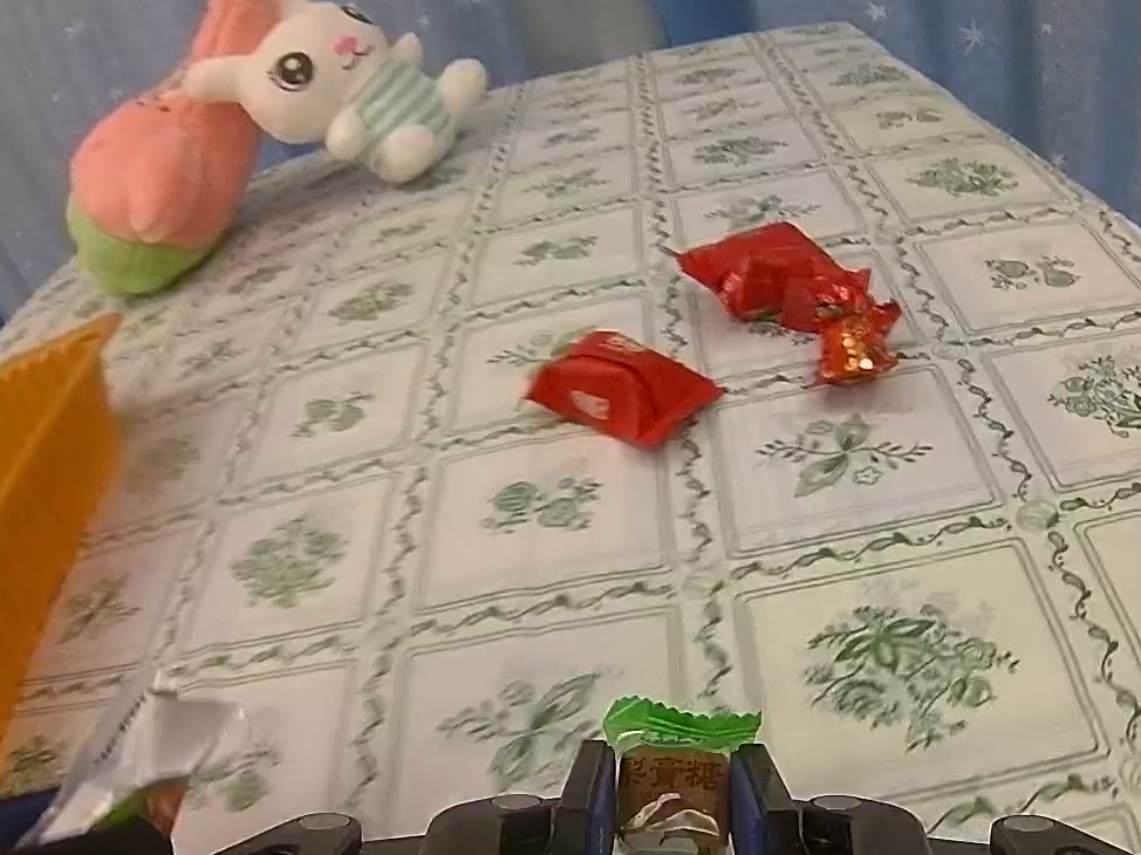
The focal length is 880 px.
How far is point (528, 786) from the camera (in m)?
0.220
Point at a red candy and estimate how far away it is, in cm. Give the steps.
Position in the image: (617, 387)
Edges: (557, 358), (684, 420)
Apparent span = √((684 − 557)² + (420 − 358)²) = 141 px
Physical span ≈ 5.0 cm
Depth = focal length × physical span ÷ apparent span = 880 × 5.0 ÷ 141 = 31.2 cm
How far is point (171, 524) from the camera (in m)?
0.338
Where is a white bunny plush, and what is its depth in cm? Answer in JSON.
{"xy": [325, 75], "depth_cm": 47.7}
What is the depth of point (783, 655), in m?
0.232
